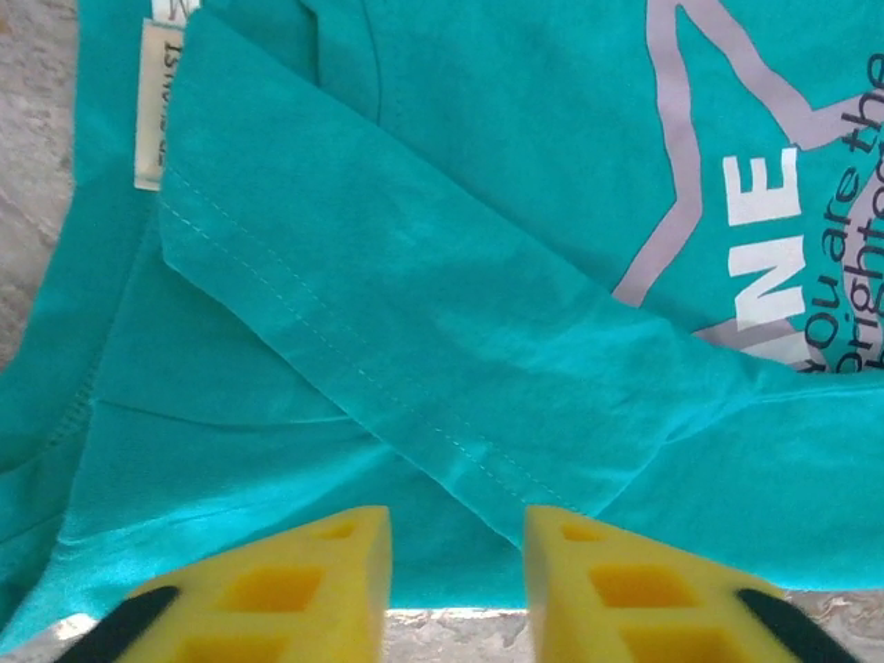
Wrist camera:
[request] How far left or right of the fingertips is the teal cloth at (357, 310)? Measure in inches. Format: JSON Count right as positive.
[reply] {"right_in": -1.0}
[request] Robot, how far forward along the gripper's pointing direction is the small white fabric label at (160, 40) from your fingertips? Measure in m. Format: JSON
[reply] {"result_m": 0.074}
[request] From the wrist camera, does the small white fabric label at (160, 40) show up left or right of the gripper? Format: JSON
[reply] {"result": "left"}
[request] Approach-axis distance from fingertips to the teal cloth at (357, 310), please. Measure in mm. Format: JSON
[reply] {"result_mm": 60}
